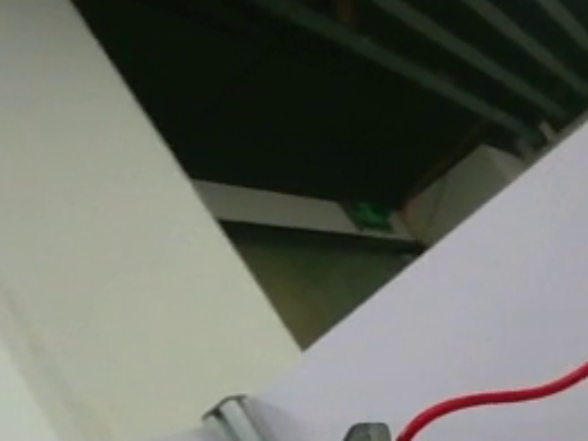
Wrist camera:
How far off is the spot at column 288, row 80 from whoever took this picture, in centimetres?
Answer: around 269.0 centimetres
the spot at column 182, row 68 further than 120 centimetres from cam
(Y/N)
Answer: Y
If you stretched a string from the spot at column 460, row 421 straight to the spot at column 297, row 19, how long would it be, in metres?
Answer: around 1.848 metres
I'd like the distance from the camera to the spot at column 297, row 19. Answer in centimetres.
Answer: around 241.1 centimetres
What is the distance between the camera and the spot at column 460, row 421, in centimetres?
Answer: around 67.2 centimetres
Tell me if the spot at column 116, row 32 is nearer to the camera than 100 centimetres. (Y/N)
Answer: N
